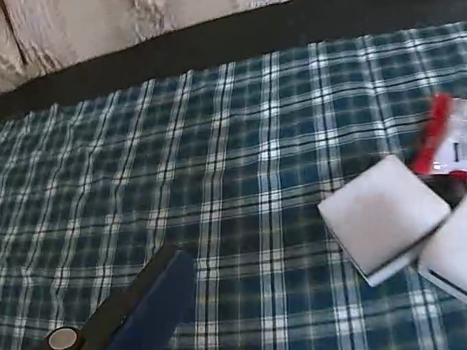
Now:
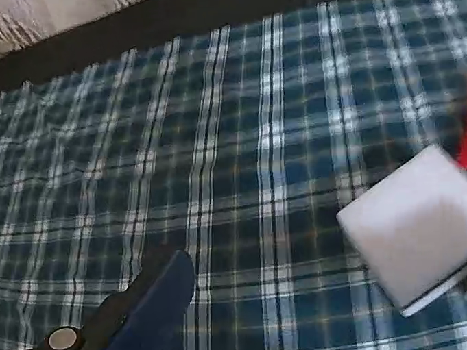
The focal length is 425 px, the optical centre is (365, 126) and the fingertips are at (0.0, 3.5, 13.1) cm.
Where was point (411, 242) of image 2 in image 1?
[372, 227]
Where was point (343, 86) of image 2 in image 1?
[327, 111]
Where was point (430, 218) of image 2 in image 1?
[387, 210]
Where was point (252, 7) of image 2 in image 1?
[253, 44]
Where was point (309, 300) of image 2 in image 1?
[296, 275]
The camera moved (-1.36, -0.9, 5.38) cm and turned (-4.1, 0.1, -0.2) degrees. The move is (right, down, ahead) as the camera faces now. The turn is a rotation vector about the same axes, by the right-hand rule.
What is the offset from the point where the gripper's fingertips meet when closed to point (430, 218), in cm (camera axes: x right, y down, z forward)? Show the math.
In image 1: (387, 210)
Lens distortion: small
Without the rotation = (387, 210) rotated by (4.1, -0.1, 0.2) degrees = (386, 179)
Shift in x = 386 - 430 = -44 px
Pixels from centre = 386 - 365 = 21 px
Depth = (focal length * move right - pixels from centre * move ahead) / shift = (425 * (-1.36) - 21 * 5.38) / (-44) = (-578 - 112.98) / (-44) = -690.98 / (-44) = 15.7 cm
Right of the camera = (x - centre x) * depth / focal length = (430 - 365) * 15.7 / 425 = 2.4 cm
Down from the camera = (y - centre y) * depth / focal length = (218 - 126) * 15.7 / 425 = 3.4 cm
Offset = (right, down, depth) - fingertips = (2.4, 3.4, 15.7) - (0.0, 3.5, 13.1) = (2.4, -0.1, 2.6) cm
Is that point where the fingertips would close? no
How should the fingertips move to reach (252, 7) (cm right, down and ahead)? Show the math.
In image 1: (253, 44)
Lens distortion: small
Without the rotation = (253, 44) rotated by (4.1, -0.1, 0.2) degrees = (251, 12)
Shift in y = 12 - 7 = 5 px, too small to triangulate
Estimated depth ~ 29.3 cm
Right of the camera ~ -8.3 cm
Down from the camera ~ -8.8 cm
Offset = (right, down, depth) - fingertips = (-8.3, -8.8, 29.3) - (0.0, 3.5, 13.1) = (-8.3, -12.3, 16.2) cm
Is that point where the fingertips would close? no
